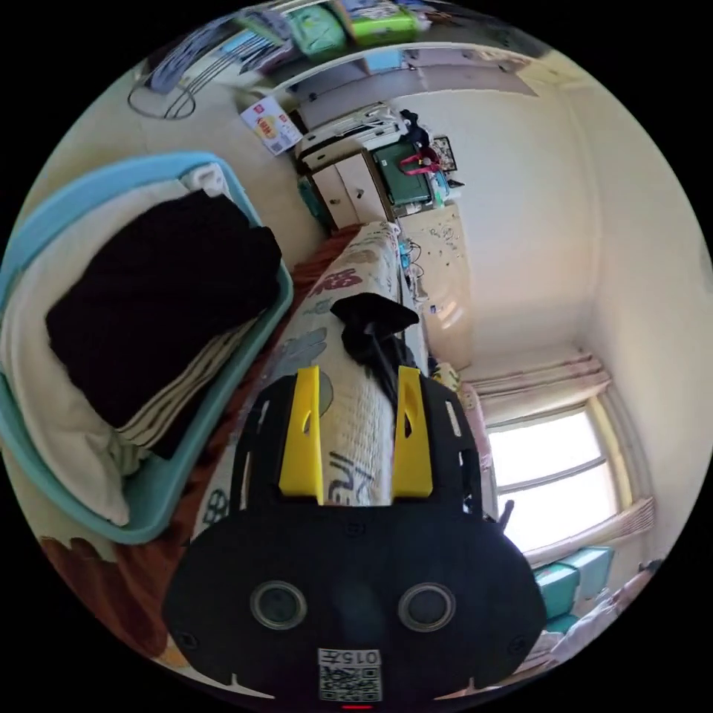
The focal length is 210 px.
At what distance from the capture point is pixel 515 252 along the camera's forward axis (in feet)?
5.811

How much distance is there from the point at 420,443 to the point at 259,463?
0.061m

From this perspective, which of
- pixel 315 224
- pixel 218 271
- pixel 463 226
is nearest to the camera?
pixel 218 271

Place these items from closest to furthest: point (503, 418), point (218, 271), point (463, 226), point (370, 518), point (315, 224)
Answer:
point (370, 518) < point (218, 271) < point (315, 224) < point (463, 226) < point (503, 418)

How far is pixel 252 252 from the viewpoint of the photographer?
367 mm

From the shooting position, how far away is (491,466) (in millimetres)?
1858

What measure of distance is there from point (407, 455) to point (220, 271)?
1.323 ft

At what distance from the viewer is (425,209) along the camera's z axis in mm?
1594

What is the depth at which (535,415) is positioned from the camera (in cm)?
218.6

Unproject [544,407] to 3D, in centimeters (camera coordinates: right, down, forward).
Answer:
(242.6, 56.5, 204.0)

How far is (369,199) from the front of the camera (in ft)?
4.090

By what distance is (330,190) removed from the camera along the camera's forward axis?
4.034ft

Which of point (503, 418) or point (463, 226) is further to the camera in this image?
point (503, 418)

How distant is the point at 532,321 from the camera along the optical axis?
2.271 meters

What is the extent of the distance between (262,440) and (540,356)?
3667 millimetres

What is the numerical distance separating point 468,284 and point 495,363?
1324 millimetres

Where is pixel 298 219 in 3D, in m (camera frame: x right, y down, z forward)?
(-0.409, -0.962, 1.156)

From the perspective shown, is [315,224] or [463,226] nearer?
[315,224]

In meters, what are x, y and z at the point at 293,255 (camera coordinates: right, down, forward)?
(-0.376, -0.621, 1.059)

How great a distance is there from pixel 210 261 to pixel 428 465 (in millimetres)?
414

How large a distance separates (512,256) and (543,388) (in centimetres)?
176.5

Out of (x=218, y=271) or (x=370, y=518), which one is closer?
(x=370, y=518)

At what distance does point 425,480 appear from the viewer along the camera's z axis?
0.203 ft
